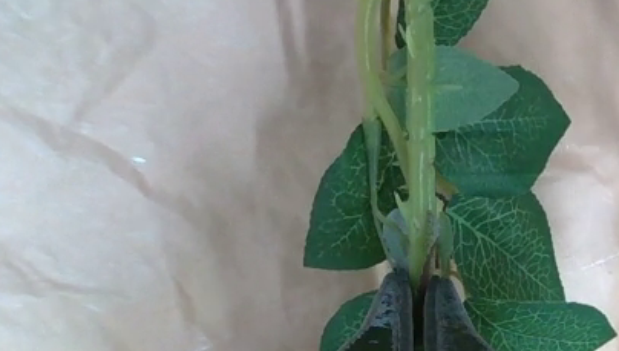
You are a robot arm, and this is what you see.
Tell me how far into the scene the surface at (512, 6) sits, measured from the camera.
6.7 inches
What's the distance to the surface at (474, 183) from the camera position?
6.0 inches
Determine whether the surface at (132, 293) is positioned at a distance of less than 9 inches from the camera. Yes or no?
yes
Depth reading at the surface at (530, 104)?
6.0 inches
